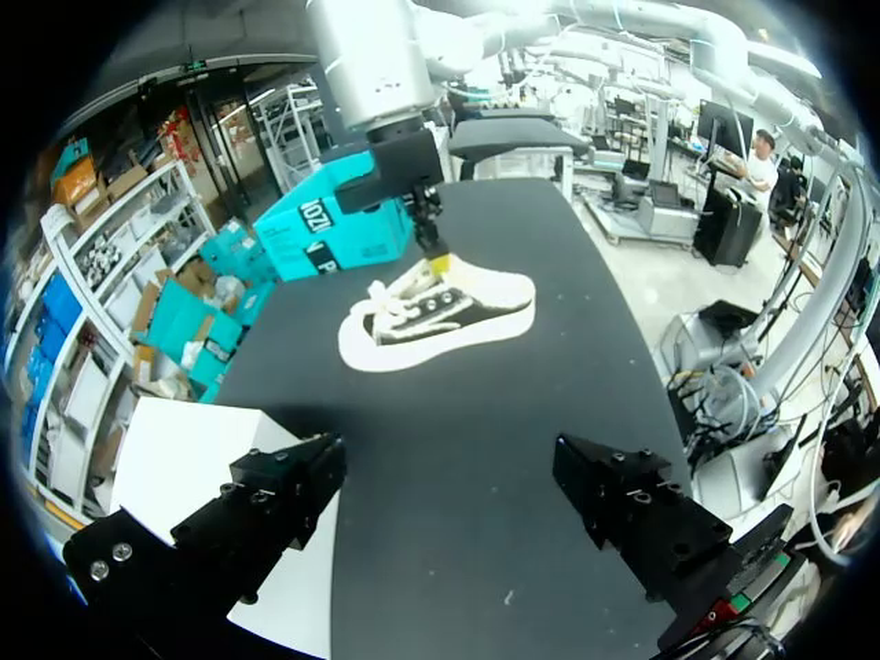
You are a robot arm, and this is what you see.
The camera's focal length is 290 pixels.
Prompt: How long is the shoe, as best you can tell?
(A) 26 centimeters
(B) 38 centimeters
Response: A

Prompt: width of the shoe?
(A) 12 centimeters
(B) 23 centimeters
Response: A

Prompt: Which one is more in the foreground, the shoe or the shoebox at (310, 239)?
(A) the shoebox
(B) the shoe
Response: B

